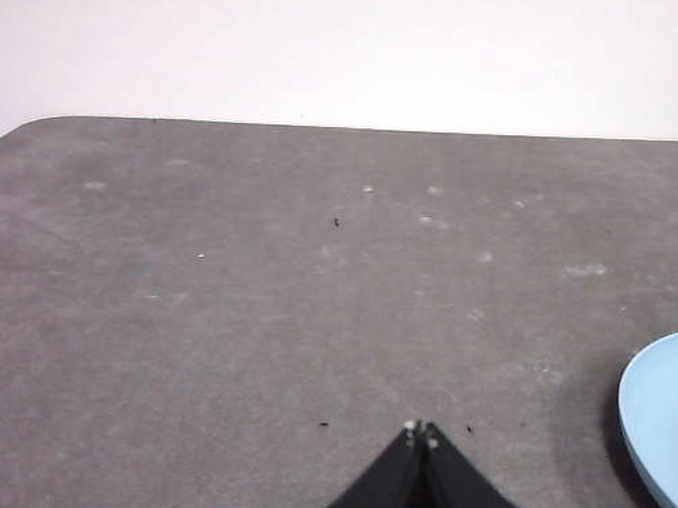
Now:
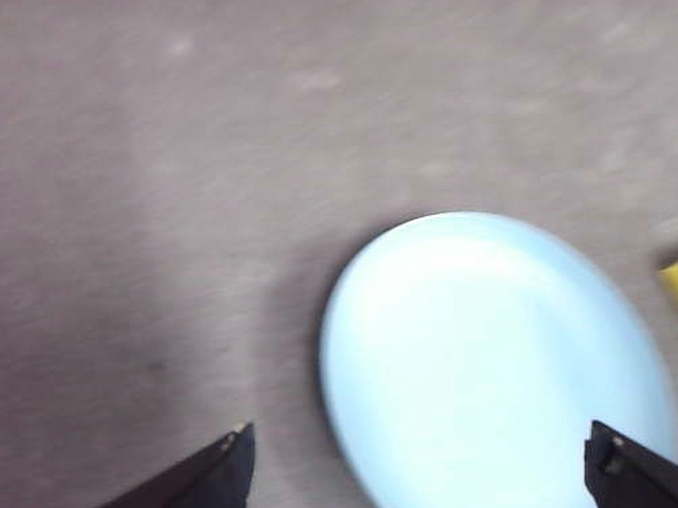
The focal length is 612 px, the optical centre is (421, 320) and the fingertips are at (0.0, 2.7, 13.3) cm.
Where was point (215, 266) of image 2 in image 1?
[513, 372]
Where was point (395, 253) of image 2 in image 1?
out of view
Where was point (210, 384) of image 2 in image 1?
[512, 446]
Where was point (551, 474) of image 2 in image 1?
out of view
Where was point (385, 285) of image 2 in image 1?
[675, 379]
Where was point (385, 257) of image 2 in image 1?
[671, 355]
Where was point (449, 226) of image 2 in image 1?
out of view
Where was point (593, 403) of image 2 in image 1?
out of view
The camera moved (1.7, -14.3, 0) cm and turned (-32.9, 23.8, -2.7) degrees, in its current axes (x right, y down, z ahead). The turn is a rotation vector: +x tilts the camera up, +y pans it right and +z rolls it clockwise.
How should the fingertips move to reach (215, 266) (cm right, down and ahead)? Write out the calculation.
Same point in image 1: (513, 372)
Lens distortion: small
With the camera's turn undone = (513, 372) rotated by (32.9, -23.8, 2.7) degrees = (248, -18)
Disparity in y = -18 − 266 = -284 px
Pixels from centre = -18 − 320 = -338 px
Depth = (focal length × move down − pixels from centre × move ahead) / disparity = (612 × (-14.3) − (-338) × 0) / (-284) = (-8751.6 − 0) / (-284) = -8751.6 / (-284) = 30.8 cm
Right of the camera = (x − centre x) × depth / focal length = (215 − 421) × 30.8 / 612 = -10.4 cm
Down from the camera = (y − centre y) × depth / focal length = (266 − 320) × 30.8 / 612 = -2.7 cm
From the fingertips = (right, down, depth) − fingertips = (-10.4, -2.7, 30.8) − (0.0, 2.7, 13.3) = (-10.4, -5.4, 17.5) cm
Between the fingers? no
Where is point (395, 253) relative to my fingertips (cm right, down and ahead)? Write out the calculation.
Same point in image 1: out of view, so can't triangulate
Estimated depth ≈ 32.7 cm
Right of the camera = (x − centre x) × depth / focal length = (395 − 421) × 32.7 / 612 = -1.4 cm
Down from the camera = (y − centre y) × depth / focal length = (253 − 320) × 32.7 / 612 = -3.6 cm
From the fingertips = (right, down, depth) − fingertips = (-1.4, -3.6, 32.7) − (0.0, 2.7, 13.3) = (-1.4, -6.3, 19.4) cm
Between the fingers? no
